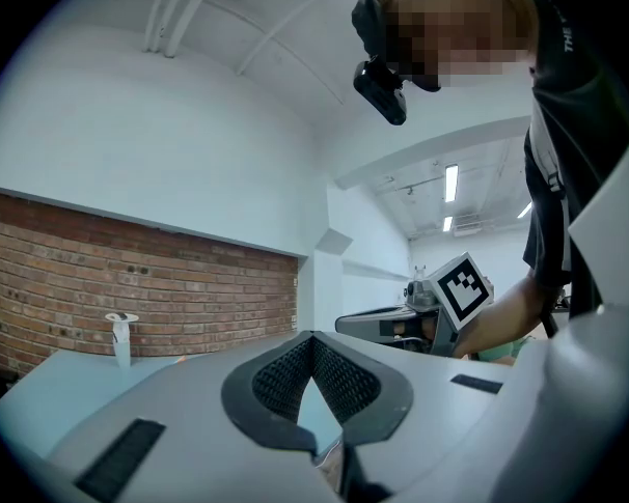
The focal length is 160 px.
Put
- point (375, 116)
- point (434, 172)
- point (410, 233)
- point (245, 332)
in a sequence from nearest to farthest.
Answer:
1. point (245, 332)
2. point (375, 116)
3. point (434, 172)
4. point (410, 233)

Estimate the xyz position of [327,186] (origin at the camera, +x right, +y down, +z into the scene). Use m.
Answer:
(0.112, -0.559, 1.282)

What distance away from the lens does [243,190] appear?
2.980 feet

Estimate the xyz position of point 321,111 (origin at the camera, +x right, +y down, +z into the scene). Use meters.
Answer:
(0.092, -1.694, 1.532)

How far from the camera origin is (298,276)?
4.295ft

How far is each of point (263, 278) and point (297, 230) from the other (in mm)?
451

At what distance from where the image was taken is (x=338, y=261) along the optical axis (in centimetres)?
146.7

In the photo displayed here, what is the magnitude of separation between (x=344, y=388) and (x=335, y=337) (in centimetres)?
3.3

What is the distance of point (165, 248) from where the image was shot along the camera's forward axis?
0.634 metres

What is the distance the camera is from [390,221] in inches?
146.63

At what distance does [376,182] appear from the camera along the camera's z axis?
266.5cm

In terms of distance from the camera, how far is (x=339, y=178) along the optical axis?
1374 mm

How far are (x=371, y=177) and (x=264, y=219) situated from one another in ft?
3.435

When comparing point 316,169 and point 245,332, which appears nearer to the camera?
point 245,332

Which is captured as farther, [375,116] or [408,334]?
[375,116]

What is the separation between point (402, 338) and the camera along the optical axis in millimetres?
159

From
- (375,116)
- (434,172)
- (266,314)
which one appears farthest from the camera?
(434,172)

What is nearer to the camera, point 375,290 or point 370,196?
point 375,290

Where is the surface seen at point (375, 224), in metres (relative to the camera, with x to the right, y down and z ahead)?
(1.111, -0.497, 2.757)

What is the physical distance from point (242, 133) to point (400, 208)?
3784 millimetres

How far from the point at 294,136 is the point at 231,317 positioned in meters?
1.711

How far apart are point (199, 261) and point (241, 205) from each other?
0.413 metres

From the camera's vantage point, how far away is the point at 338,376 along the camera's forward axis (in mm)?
75
